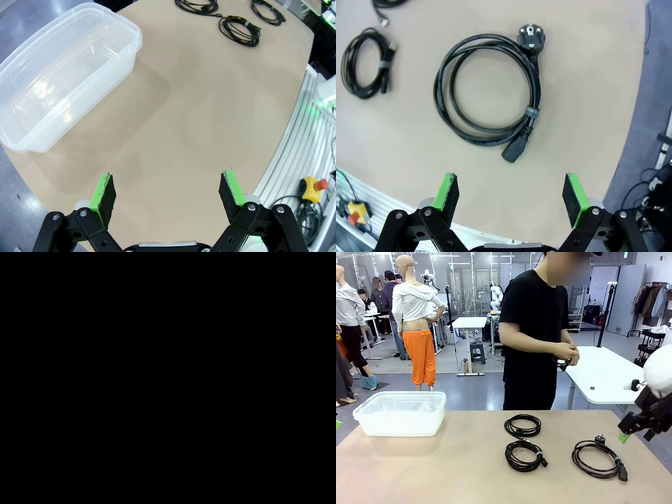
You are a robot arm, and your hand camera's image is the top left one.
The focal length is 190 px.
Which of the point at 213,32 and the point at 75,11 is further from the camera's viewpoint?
the point at 213,32

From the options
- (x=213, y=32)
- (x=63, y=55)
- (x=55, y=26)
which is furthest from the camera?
(x=213, y=32)

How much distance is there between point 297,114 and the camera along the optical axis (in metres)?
0.645

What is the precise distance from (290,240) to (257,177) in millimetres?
363

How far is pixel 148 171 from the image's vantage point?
365 millimetres

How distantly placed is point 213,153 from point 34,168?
0.390 metres

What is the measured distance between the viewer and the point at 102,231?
3.04 inches

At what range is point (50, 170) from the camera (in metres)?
0.336

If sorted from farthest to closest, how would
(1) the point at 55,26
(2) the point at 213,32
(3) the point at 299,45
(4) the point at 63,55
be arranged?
(3) the point at 299,45 > (2) the point at 213,32 > (4) the point at 63,55 > (1) the point at 55,26

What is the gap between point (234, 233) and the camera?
72 mm

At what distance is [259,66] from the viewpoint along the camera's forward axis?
0.499 metres

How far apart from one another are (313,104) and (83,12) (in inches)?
36.85

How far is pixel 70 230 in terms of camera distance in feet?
0.272

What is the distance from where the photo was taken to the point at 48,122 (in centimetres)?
26.0

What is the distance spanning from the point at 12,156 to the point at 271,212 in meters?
0.478

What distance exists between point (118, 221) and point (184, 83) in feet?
1.089

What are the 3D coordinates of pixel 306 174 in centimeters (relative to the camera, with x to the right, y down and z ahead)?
(51.9, 17.1, 56.6)

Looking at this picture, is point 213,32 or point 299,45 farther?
point 299,45

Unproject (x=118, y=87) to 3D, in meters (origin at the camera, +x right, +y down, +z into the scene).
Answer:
(-0.112, -0.093, 0.416)

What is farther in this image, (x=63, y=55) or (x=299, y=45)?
(x=299, y=45)

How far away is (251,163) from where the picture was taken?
39.8 cm

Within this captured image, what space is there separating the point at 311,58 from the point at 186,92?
1.942 meters

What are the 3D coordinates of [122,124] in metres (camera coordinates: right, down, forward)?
(-0.094, -0.010, 0.389)
